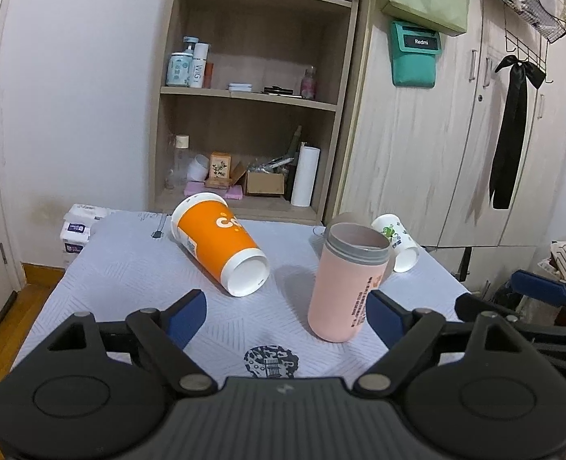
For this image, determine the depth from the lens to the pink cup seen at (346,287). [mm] Roughly 264 mm.
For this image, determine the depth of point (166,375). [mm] Roughly 62 mm.
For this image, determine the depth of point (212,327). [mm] Roughly 294 mm.
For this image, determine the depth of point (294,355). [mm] Roughly 277 mm.
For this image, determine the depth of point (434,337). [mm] Roughly 77 mm.
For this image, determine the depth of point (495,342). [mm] Roughly 75 mm.
